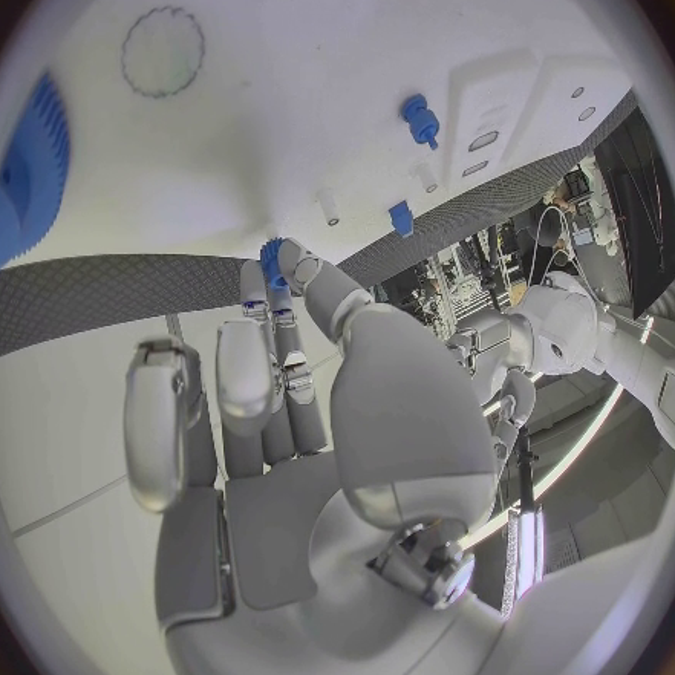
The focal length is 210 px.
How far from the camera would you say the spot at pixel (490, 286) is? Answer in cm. 60.4cm
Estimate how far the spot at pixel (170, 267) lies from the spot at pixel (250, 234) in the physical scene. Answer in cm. 6.4cm
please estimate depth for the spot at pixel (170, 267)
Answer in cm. 11.8cm
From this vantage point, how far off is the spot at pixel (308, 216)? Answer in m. 0.143m
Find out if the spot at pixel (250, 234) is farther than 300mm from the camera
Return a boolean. false
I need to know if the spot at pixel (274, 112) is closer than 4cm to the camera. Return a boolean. false
